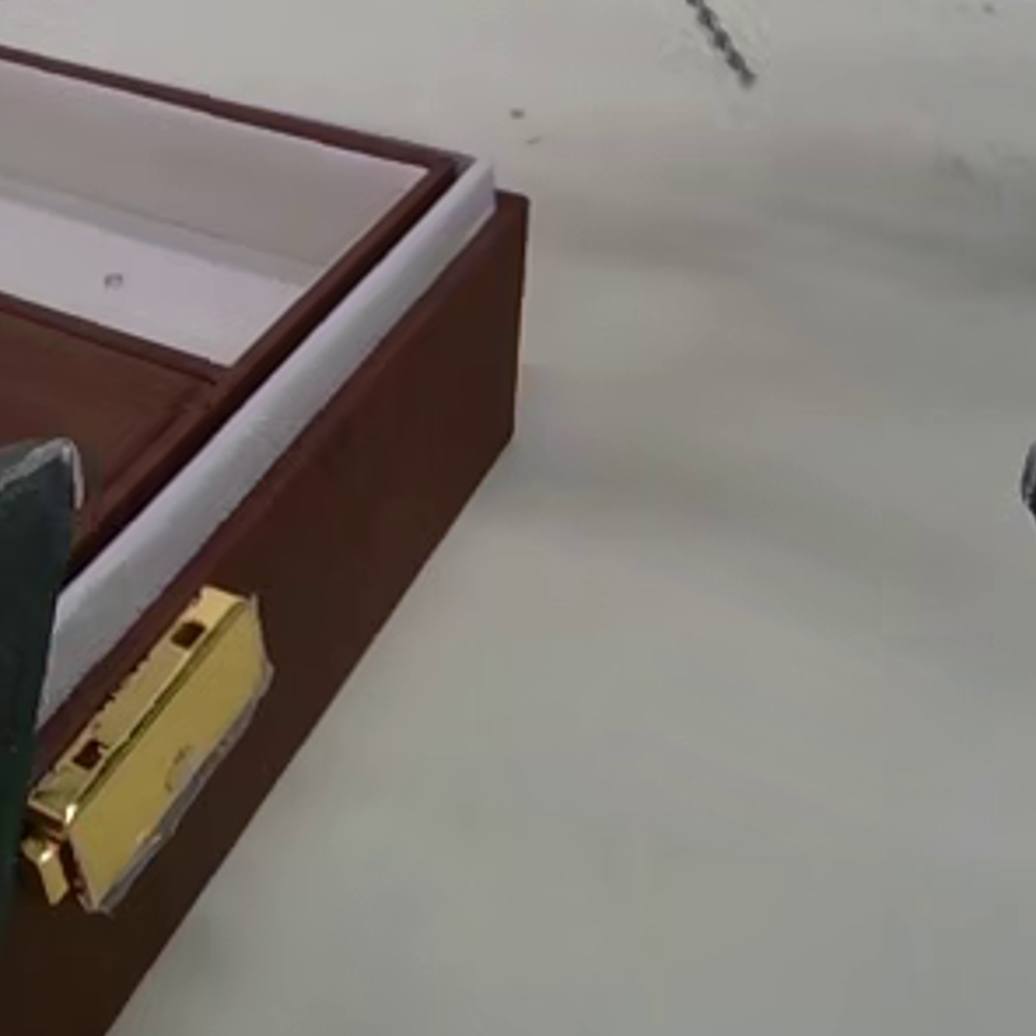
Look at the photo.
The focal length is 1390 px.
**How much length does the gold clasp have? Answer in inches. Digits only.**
1.4

